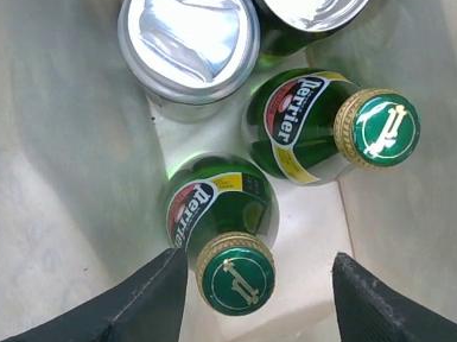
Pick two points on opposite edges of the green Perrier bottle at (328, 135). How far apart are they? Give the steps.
Physical size ~ 5.2 cm
Opposite edges: (314, 183), (346, 79)
Apparent size = sqrt((346 - 314)**2 + (183 - 79)**2) = 109 px
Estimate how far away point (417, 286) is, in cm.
26.2
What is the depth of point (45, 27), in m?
0.188
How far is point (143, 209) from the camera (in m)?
0.273
